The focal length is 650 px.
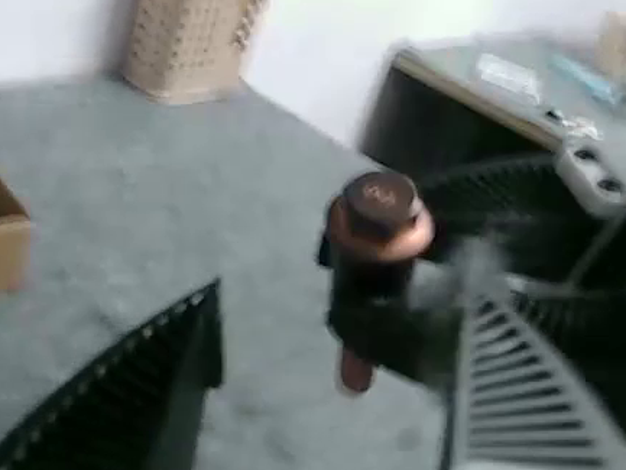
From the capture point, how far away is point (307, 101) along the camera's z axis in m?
1.121

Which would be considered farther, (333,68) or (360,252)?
(333,68)

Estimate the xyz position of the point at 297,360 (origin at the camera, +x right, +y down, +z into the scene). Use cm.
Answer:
(-1.0, 7.6, 39.9)

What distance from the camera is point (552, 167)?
0.201 metres

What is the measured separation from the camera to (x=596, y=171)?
0.647ft

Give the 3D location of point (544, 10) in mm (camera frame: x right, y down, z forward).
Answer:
(592, -576, 1699)

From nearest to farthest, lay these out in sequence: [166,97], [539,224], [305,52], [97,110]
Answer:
[539,224] < [97,110] < [166,97] < [305,52]

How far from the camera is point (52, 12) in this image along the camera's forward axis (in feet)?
2.044

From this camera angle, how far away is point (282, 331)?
413mm

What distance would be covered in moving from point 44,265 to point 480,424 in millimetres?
353

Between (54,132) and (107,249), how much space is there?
0.474 ft

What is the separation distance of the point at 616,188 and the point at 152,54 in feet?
1.845

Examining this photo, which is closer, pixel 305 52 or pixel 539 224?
pixel 539 224

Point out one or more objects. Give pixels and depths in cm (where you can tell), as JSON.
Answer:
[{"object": "wicker basket", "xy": [197, 2], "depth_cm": 66.3}, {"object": "cluttered desk", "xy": [522, 83]}]

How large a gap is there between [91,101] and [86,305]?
25.4 centimetres

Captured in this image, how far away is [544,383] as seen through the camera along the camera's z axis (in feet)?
0.291

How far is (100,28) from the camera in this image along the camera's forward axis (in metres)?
0.685

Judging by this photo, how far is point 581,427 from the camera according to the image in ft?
0.266
